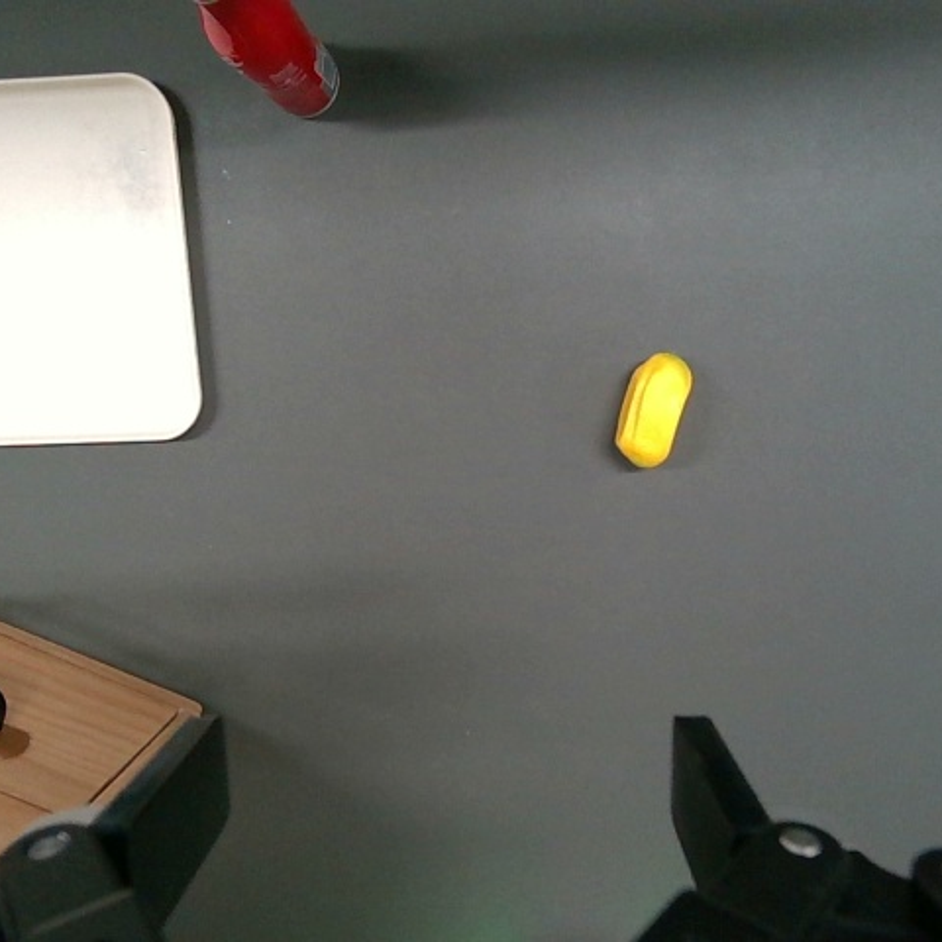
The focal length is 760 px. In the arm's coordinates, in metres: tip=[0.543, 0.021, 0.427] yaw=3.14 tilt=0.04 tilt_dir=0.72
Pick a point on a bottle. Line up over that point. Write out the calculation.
Bottle: at (263, 38)
Spot straight below the gripper: (497, 451)
Error right in the image ~ -0.124 m
Error up in the image ~ 0.257 m
Image right, in the arm's axes = (cos(yaw), sin(yaw)) = (cos(3.14), sin(3.14)) = (-1.000, 0.002)
Image up, in the arm's axes = (-sin(yaw), cos(yaw)) = (-0.002, -1.000)
Move = error right * image right + error up * image up = -0.124 * (-1.000, 0.002) + 0.257 * (-0.002, -1.000) = (0.123, -0.257) m
Target = tip + move = (0.543, 0.021) + (0.123, -0.257) = (0.666, -0.236) m
Distance to move = sqrt(0.123**2 + (-0.257)**2) = 0.285 m
Lined up before moving (within 0.02 m)? 0.285 >= 0.02, so no
